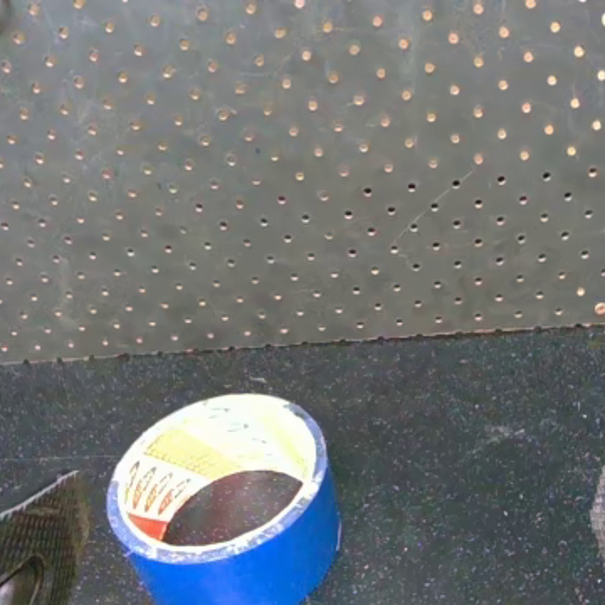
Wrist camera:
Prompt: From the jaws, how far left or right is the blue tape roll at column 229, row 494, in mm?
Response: left by 59 millimeters

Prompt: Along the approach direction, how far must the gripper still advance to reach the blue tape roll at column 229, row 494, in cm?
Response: 12.5 centimeters

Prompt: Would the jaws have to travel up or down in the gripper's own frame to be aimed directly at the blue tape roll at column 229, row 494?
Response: down

